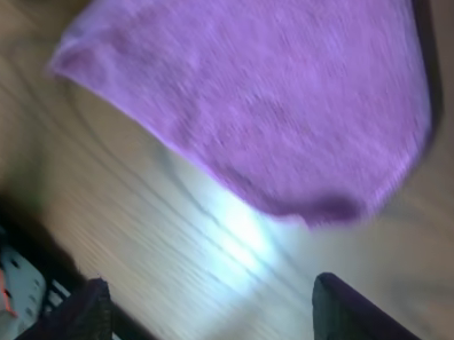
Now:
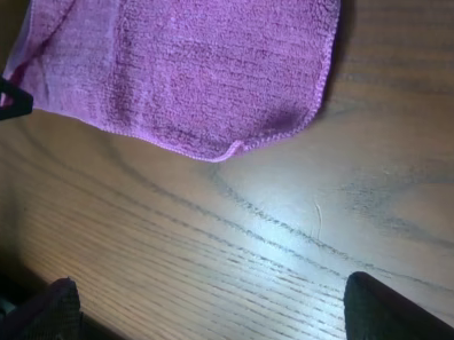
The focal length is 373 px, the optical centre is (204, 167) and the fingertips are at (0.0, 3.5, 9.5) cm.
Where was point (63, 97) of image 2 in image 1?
[126, 98]
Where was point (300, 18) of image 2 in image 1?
[387, 132]
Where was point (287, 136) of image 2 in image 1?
[343, 226]
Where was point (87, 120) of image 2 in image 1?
[148, 128]
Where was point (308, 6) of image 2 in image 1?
[399, 126]
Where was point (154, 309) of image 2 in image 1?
[168, 306]
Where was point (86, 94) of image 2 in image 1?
[154, 108]
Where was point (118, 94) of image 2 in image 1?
[186, 120]
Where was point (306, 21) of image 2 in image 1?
[392, 136]
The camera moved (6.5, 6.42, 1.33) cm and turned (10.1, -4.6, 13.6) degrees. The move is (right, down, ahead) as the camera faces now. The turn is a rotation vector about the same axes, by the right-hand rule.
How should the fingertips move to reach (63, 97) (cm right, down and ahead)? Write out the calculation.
Same point in image 1: (126, 98)
Lens distortion: small
Without the rotation = (126, 98) rotated by (-10.1, 4.6, -13.6) degrees = (151, 181)
Shift in x = 151 − 63 = 88 px
Pixels from centre = 151 − 204 = -53 px
Depth = (focal length × move right − pixels from centre × move ahead) / shift = (373 × 6.5 − (-53) × 1.33) / 88 = (2424.5 − (-70.49)) / 88 = 2494.99 / 88 = 28.4 cm
Right of the camera = (x − centre x) × depth / focal length = (63 − 204) × 28.4 / 373 = -10.7 cm
Down from the camera = (y − centre y) × depth / focal length = (97 − 167) × 28.4 / 373 = -5.3 cm
From the fingertips = (right, down, depth) − fingertips = (-10.7, -5.3, 28.4) − (0.0, 3.5, 9.5) = (-10.7, -8.8, 18.9) cm
Between the fingers? no
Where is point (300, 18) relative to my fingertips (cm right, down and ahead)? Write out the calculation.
Same point in image 1: (387, 132)
Lens distortion: small
Without the rotation = (387, 132) rotated by (-10.1, 4.6, -13.6) degrees = (417, 150)
Shift in y = 150 − 18 = 132 px
Pixels from centre = 150 − 167 = -17 px
Depth = (focal length × move down − pixels from centre × move ahead) / shift = (373 × 6.42 − (-17) × 1.33) / 132 = (2394.66 − (-22.61)) / 132 = 2417.27 / 132 = 18.3 cm
Right of the camera = (x − centre x) × depth / focal length = (300 − 204) × 18.3 / 373 = 4.7 cm
Down from the camera = (y − centre y) × depth / focal length = (18 − 167) × 18.3 / 373 = -7.3 cm
From the fingertips = (right, down, depth) − fingertips = (4.7, -7.3, 18.3) − (0.0, 3.5, 9.5) = (4.7, -10.8, 8.8) cm
Between the fingers? no
